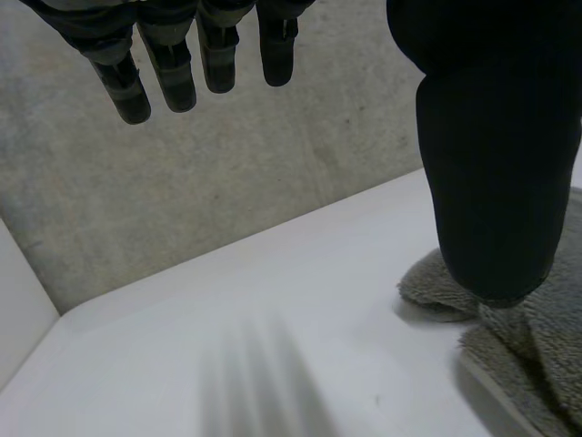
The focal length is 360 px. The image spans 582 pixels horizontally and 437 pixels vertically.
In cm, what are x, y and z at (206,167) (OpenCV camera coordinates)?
(-16.5, -10.4, 69.5)

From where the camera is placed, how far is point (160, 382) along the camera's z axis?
1.246 feet

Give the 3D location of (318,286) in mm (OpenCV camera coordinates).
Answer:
(35, 85, 467)

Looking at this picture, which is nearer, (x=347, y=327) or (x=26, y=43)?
(x=347, y=327)

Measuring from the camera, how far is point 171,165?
677 mm

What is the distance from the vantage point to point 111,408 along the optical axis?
1.199 ft

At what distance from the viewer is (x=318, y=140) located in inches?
29.01

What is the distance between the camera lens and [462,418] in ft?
0.782

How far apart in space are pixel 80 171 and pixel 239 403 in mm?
532

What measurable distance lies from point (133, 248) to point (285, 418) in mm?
520

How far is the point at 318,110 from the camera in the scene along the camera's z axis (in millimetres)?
723

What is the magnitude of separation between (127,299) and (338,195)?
0.461 metres

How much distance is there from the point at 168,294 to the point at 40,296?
25.0 centimetres

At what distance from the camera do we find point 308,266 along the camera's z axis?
1.738ft

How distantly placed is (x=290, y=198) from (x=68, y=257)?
1.451 ft

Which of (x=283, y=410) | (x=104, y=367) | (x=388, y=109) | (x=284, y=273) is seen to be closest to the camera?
(x=283, y=410)

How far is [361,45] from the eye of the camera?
71.4 cm

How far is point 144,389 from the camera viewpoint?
37.9 centimetres

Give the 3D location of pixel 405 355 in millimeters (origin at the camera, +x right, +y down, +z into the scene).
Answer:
(98, 116, 307)

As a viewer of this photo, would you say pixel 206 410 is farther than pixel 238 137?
No

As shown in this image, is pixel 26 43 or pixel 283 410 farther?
pixel 26 43

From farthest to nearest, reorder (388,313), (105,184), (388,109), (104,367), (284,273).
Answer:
(388,109)
(105,184)
(284,273)
(104,367)
(388,313)

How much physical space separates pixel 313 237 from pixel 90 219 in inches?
16.43
